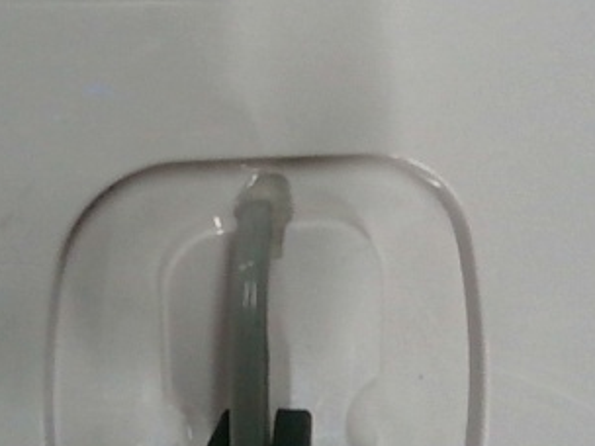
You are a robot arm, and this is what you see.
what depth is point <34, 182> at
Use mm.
151 mm
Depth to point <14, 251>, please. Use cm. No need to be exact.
15 cm
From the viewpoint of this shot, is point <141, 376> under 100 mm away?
No
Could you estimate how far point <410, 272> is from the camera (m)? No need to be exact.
0.17 m
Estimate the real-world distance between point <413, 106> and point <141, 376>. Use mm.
81 mm
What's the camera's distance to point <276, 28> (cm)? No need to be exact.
15 cm
